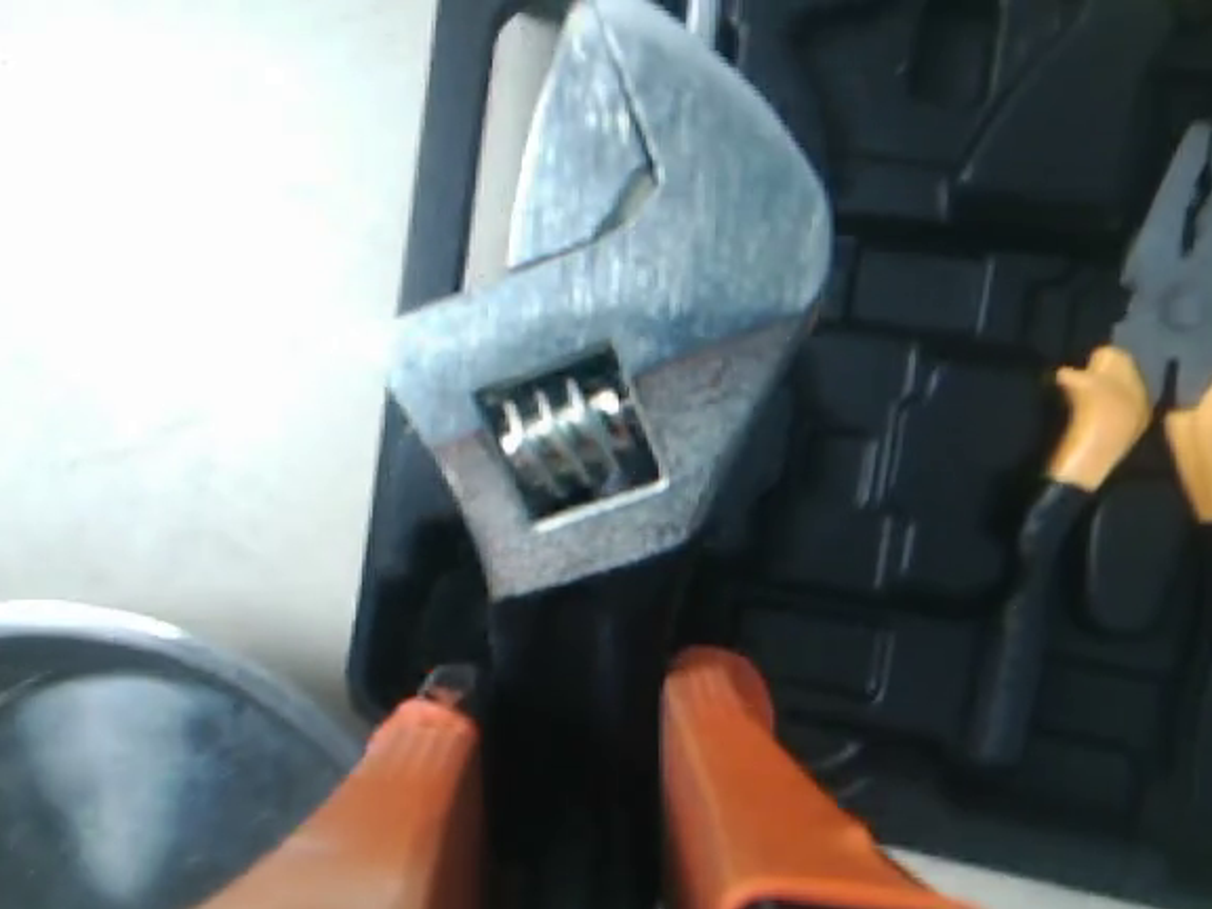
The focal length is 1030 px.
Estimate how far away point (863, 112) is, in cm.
24.0
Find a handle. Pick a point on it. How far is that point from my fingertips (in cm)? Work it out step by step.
Where the fingertips would meet: at (577, 738), depth ~ 12.0 cm
Handle: at (1105, 390), depth ~ 22.6 cm
Forward = object depth - fingertip depth = 22.6 - 12.0 = 10.6 cm
Right of the fingertips ~ 11.4 cm
Down from the fingertips ~ -4.8 cm
Total distance = sqrt(forward**2 + right**2 + down**2) = sqrt(10.6**2 + 11.4**2 + (-4.8)**2) = 16.3 cm
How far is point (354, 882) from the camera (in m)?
0.073
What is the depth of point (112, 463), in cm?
30.0
